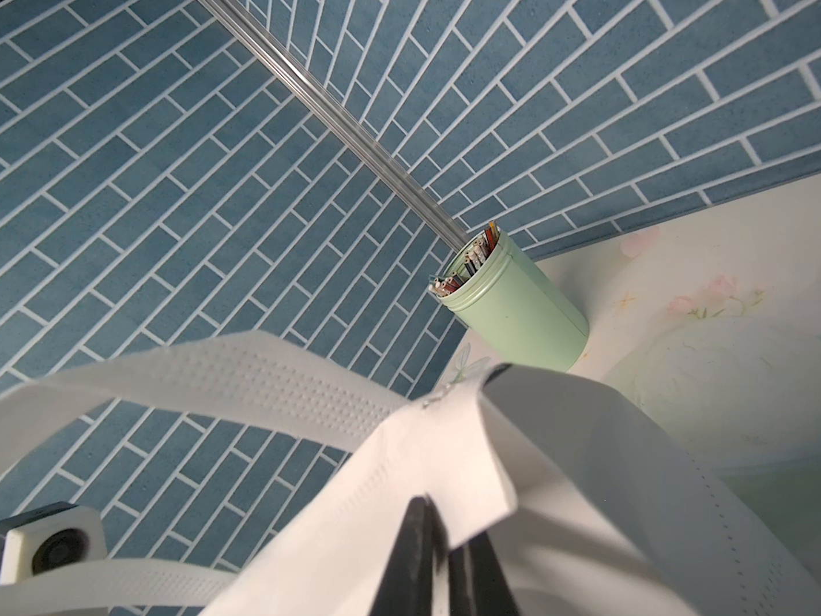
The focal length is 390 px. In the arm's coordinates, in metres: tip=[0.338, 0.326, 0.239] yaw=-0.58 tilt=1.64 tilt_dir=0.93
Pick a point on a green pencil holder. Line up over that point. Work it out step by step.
Green pencil holder: pixel (516, 309)
Spot straight below the gripper: (434, 511)
Gap right in the image ≈ -0.004 m
Gap up in the image ≈ 0.327 m
Image right, in the arm's axes = (cos(yaw), sin(yaw)) = (cos(-0.58), sin(-0.58)) = (0.836, -0.548)
Image up, in the arm's axes = (-sin(yaw), cos(yaw)) = (0.548, 0.836)
Move = gap right · image right + gap up · image up = -0.004 · (0.836, -0.548) + 0.327 · (0.548, 0.836) = (0.176, 0.276) m
New position = tip + move = (0.338, 0.326) + (0.176, 0.276) = (0.514, 0.602) m
Distance to move = √(0.176² + 0.276²) = 0.327 m
Lined up to begin with (within 0.02 m)? 0.327 ≥ 0.02, so no
